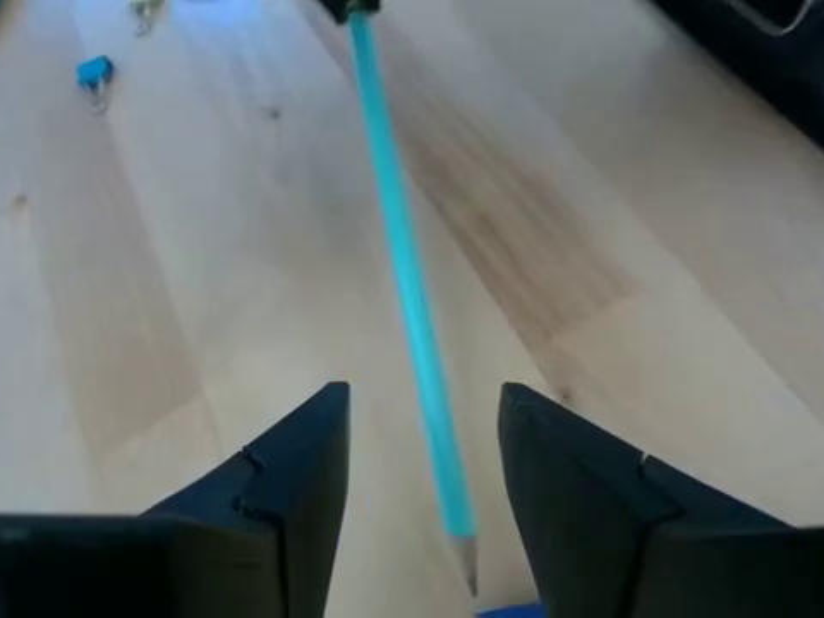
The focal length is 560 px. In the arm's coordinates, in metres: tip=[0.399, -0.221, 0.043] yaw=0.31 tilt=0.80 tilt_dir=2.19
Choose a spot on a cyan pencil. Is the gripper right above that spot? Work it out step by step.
Cyan pencil: at (405, 258)
Spot straight below the gripper: (466, 450)
Error right in the image ≈ -0.014 m
Error up in the image ≈ 0.058 m
Image right, in the arm's axes = (cos(yaw), sin(yaw)) = (cos(0.31), sin(0.31)) = (0.952, 0.305)
Image up, in the arm's axes = (-sin(yaw), cos(yaw)) = (-0.305, 0.952)
Move = error right × image right + error up × image up = -0.014 × (0.952, 0.305) + 0.058 × (-0.305, 0.952) = (-0.031, 0.051) m
New position = tip + move = (0.399, -0.221) + (-0.031, 0.051) = (0.368, -0.170) m
Distance to move = √((-0.031)² + 0.051²) = 0.060 m
Lined up (within 0.02 m)? 0.060 ≥ 0.02, so no
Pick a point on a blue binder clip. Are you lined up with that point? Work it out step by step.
Blue binder clip: at (93, 72)
Spot straight below the gripper: (466, 450)
Error right in the image ≈ -0.152 m
Error up in the image ≈ 0.171 m
Image right, in the arm's axes = (cos(yaw), sin(yaw)) = (cos(0.31), sin(0.31)) = (0.952, 0.305)
Image up, in the arm's axes = (-sin(yaw), cos(yaw)) = (-0.305, 0.952)
Move = error right × image right + error up × image up = -0.152 × (0.952, 0.305) + 0.171 × (-0.305, 0.952) = (-0.197, 0.116) m
New position = tip + move = (0.399, -0.221) + (-0.197, 0.116) = (0.202, -0.105) m
Distance to move = √((-0.197)² + 0.116²) = 0.229 m
Lined up (within 0.02 m)? 0.229 ≥ 0.02, so no
